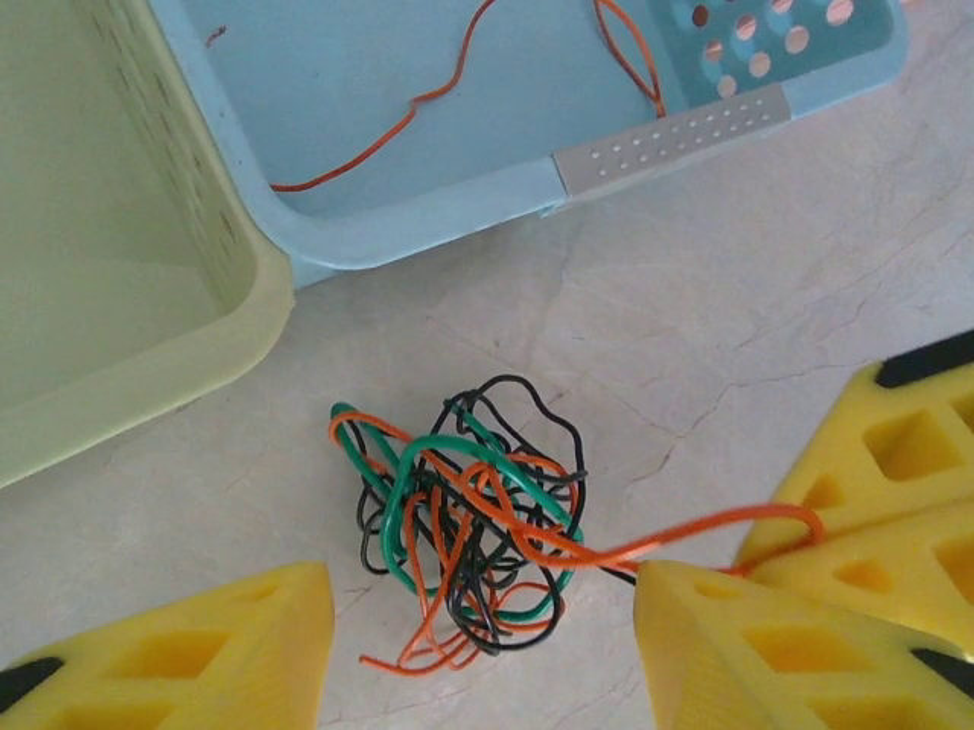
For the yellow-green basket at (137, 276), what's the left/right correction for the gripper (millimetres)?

Left 101 millimetres

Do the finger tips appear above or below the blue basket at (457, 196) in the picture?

Below

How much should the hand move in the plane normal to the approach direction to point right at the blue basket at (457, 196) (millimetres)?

Left 5 millimetres, up 50 millimetres

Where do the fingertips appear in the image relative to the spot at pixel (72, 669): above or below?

Above

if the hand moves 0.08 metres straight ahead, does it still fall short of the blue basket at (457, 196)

No

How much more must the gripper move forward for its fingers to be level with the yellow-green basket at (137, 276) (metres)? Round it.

0.10 metres

